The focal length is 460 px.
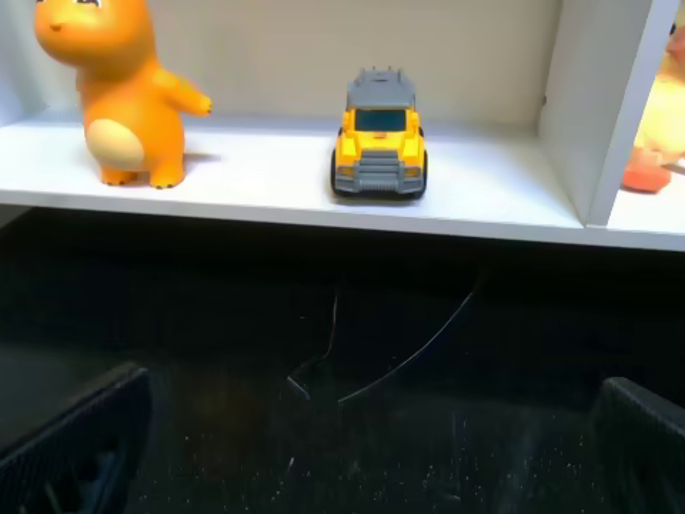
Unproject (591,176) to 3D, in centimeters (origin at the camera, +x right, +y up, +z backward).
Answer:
(14.9, 4.8, -27.4)

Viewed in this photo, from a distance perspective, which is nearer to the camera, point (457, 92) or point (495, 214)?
point (495, 214)

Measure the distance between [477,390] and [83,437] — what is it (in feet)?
0.829

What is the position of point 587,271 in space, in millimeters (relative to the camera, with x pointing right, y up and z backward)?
(208, -13, -388)

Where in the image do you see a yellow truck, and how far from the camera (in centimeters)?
(380, 129), 28.7 centimeters

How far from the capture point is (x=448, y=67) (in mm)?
422

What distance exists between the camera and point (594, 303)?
354mm

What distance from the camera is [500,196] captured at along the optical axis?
312mm

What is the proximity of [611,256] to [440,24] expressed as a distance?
0.254 m

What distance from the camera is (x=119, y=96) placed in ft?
0.964

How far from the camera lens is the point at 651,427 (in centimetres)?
7.8

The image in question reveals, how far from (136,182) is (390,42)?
25.2 cm

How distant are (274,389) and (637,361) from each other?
9.45 inches

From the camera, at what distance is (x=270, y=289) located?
38.2cm

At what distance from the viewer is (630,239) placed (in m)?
0.276

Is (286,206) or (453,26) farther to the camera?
(453,26)

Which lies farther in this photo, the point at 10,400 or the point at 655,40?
the point at 10,400

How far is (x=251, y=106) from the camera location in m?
0.476
